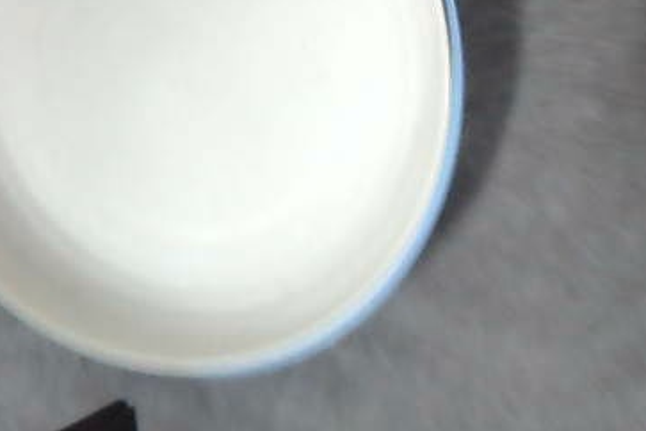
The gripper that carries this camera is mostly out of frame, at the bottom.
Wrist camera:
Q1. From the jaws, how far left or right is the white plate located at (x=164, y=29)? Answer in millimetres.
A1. Left: 90 millimetres.

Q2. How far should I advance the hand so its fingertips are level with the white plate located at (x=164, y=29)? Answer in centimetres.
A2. 17.4 centimetres.

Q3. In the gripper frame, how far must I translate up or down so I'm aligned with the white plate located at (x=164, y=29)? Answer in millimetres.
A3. Up: 38 millimetres.

